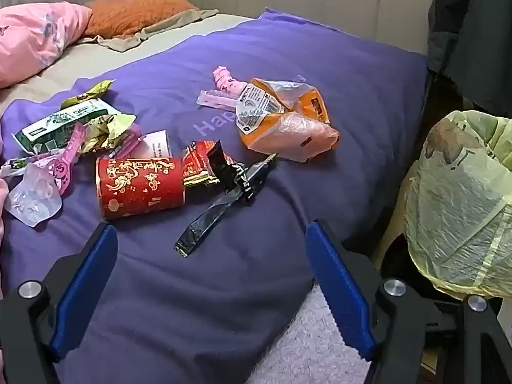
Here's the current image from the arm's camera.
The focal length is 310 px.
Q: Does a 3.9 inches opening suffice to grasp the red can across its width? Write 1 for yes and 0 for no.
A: 1
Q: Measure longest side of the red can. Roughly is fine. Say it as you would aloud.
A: Three inches.
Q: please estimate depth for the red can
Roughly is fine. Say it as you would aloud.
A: Eleven inches.
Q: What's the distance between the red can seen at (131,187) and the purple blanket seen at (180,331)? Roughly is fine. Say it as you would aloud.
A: Five inches.
